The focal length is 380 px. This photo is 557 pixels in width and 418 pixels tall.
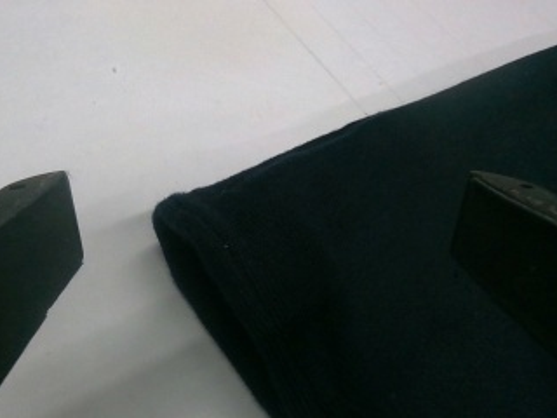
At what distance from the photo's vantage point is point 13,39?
6.44 inches

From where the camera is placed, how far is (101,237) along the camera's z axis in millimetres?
130

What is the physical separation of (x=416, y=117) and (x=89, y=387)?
18.0cm

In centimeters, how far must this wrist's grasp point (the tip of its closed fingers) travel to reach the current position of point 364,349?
5.6

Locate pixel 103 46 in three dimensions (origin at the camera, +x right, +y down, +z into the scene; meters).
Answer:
(-0.086, -0.080, 0.178)

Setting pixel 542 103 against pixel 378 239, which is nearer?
pixel 378 239

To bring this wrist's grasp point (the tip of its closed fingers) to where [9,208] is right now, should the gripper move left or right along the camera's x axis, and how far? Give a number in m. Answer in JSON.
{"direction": "left", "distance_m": 0.046}

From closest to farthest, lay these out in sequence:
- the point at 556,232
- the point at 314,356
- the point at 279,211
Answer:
the point at 556,232, the point at 314,356, the point at 279,211

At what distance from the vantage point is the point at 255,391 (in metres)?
0.104

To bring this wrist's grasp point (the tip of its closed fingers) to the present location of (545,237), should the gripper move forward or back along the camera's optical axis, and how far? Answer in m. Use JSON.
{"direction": "back", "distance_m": 0.035}

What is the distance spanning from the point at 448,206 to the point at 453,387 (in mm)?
83

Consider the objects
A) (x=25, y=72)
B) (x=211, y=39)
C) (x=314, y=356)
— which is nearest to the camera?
(x=314, y=356)

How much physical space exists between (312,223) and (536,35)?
0.983ft

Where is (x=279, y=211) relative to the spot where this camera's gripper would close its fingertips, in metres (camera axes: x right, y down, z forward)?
(0.004, 0.005, 0.020)

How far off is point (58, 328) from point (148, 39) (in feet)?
0.483

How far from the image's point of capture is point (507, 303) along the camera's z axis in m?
0.080

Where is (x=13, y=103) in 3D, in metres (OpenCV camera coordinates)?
(-0.110, -0.044, 0.147)

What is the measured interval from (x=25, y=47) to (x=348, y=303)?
178 millimetres

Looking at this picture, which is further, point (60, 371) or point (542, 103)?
point (542, 103)

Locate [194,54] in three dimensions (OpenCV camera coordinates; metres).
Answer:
(-0.044, -0.080, 0.192)

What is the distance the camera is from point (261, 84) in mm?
196

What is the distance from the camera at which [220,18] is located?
0.704 ft

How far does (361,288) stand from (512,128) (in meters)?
0.151

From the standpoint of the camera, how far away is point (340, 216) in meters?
0.146

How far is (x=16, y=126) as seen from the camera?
0.142 meters

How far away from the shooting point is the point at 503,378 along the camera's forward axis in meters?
0.130

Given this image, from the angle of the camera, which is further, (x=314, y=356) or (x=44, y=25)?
(x=44, y=25)
